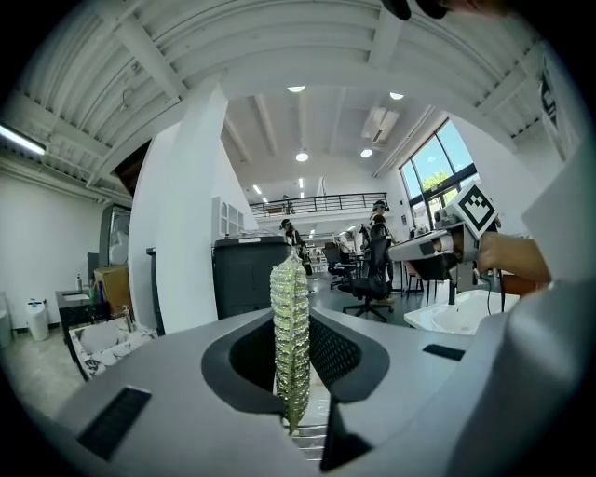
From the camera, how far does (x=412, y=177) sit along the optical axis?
475.0 cm

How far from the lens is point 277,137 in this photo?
536.5cm

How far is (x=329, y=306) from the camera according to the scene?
209.6cm

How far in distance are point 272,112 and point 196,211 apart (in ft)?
19.25

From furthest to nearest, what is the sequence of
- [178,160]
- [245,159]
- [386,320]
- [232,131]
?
1. [245,159]
2. [232,131]
3. [386,320]
4. [178,160]

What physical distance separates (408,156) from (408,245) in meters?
7.07

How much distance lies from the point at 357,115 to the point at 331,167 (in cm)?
261.5

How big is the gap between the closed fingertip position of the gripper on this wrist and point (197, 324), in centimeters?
79.7

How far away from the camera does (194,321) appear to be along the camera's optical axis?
0.56 meters

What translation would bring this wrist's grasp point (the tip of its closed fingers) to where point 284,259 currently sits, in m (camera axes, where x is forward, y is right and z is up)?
(0.784, -0.079, -0.078)

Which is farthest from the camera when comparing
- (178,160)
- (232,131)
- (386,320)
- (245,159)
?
(245,159)

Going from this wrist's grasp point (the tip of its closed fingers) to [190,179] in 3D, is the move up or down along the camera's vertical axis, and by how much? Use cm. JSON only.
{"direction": "up", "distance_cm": 37.5}

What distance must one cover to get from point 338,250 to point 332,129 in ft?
16.45

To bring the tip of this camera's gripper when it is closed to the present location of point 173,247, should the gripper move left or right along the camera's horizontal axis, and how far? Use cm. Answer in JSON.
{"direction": "left", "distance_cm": 58.5}

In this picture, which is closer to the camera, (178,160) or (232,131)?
(178,160)

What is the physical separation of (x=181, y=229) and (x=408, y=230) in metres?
7.13

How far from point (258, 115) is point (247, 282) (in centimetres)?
616.6

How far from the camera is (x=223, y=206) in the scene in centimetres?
209.1

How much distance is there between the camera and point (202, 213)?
2.377 feet

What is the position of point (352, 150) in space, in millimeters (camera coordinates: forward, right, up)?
(5684, 2665, 4162)

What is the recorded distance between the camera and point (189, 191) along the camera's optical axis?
0.62m

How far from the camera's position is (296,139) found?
5.53 m

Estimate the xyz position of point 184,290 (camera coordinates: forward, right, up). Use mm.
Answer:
(559, -540, -250)

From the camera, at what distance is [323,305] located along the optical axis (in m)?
2.21

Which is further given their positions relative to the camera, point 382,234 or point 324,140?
point 324,140

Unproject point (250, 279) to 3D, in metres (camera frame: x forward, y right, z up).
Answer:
(0.819, -0.278, -0.245)

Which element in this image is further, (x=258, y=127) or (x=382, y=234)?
(x=258, y=127)
